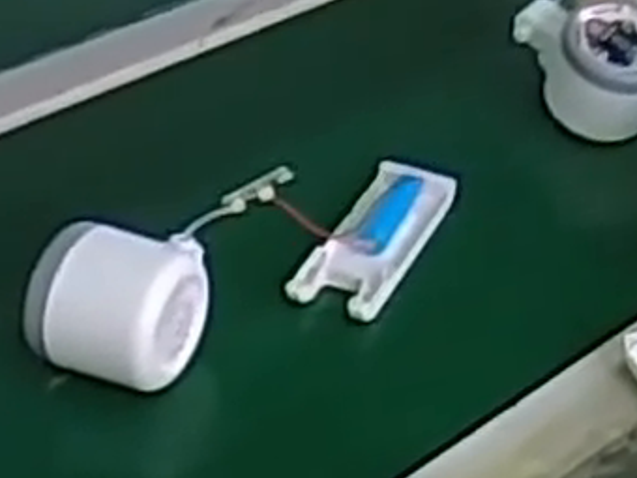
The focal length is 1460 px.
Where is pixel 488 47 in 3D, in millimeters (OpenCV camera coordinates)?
(90, -102, 772)

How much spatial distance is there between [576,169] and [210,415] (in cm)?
23.3

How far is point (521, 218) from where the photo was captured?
0.708m

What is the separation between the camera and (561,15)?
2.406 feet

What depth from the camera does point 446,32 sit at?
2.560 ft

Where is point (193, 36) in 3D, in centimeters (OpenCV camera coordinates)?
(-6.7, -11.0, 80.8)

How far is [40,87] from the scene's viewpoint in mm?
781

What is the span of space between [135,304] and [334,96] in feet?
0.740

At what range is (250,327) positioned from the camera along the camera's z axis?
63.8 cm

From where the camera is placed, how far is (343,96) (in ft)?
2.487

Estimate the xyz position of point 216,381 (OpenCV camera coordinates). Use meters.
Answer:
(-0.043, 0.061, 0.636)

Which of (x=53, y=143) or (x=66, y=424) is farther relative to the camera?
(x=53, y=143)

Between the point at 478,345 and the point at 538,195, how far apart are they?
0.107 m

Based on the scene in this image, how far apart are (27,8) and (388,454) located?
402 mm

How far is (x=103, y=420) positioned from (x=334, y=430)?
0.098 metres

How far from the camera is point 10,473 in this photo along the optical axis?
60.2cm

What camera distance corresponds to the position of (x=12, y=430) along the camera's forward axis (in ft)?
1.983

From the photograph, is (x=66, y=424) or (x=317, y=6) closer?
(x=66, y=424)

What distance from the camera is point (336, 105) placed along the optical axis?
75.6 cm

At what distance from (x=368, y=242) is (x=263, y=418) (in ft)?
0.304
